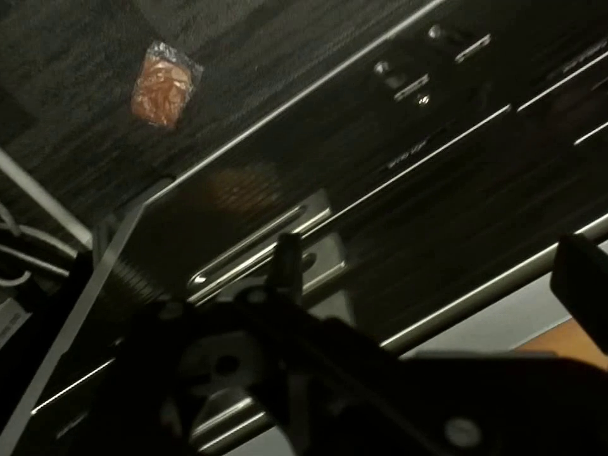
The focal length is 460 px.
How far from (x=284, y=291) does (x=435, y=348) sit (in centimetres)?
15.8

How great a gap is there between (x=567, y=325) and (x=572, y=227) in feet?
0.22

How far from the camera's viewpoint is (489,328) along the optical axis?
24.6 cm

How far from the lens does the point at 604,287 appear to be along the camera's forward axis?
12.4 centimetres

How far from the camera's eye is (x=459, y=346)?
251mm

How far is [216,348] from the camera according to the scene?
0.378ft

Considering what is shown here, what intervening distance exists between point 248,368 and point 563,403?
73mm

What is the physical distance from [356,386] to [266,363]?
0.144ft

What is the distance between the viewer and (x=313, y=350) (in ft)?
0.29

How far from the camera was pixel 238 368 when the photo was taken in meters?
0.12

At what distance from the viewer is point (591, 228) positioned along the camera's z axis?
0.25 metres

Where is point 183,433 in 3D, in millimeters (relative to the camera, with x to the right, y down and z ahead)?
(-22, 38, 87)

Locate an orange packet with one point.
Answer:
(163, 89)

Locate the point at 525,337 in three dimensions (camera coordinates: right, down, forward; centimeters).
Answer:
(11.3, 5.6, 22.8)

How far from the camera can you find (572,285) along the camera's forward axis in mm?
141
